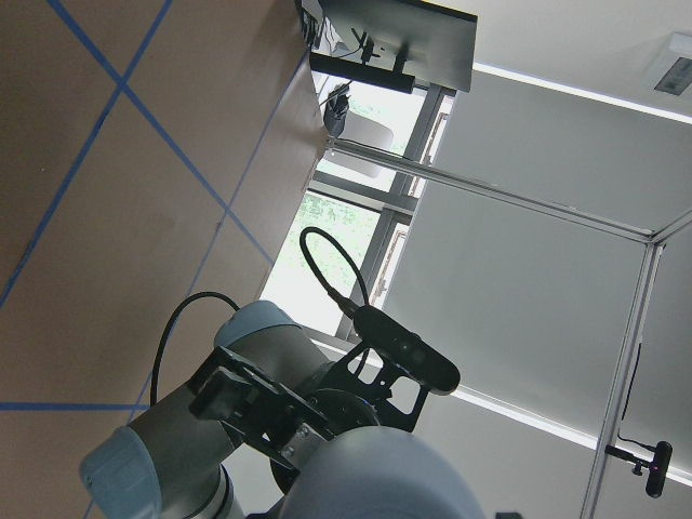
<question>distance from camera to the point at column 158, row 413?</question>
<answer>about 42.9 centimetres</answer>
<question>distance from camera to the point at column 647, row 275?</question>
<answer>about 121.0 centimetres</answer>
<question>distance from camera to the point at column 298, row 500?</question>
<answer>about 20.1 centimetres</answer>
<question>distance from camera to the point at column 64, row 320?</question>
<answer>about 64.3 centimetres</answer>
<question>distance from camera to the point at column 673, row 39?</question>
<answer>about 208.4 centimetres</answer>
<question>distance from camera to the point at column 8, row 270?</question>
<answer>about 53.2 centimetres</answer>
